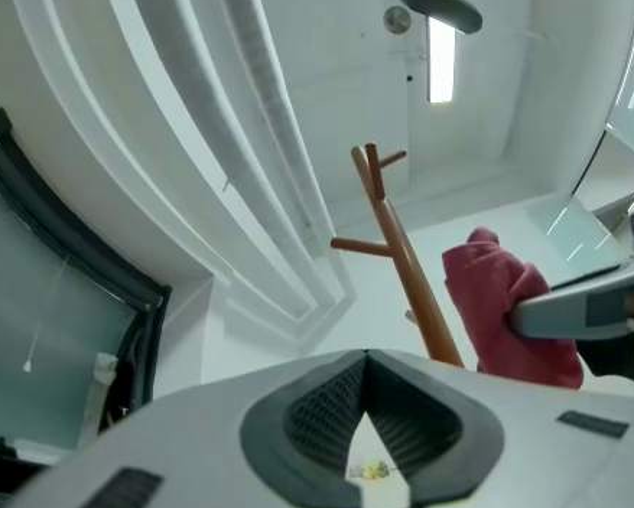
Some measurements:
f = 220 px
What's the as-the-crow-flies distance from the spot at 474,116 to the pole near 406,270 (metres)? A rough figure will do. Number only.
2.6
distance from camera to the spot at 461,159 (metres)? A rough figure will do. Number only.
2.1
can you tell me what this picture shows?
a tilted view from a gripper looking up at a white room, with a wooden rack with pegs, a reddish-pink cloth held by another gripper, and a bright ceiling light.
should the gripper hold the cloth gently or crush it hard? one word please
gently
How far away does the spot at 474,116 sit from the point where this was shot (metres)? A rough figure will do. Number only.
1.7
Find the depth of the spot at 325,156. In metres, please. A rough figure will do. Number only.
2.0
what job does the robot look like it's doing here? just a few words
probably hanging a cloth on a rack
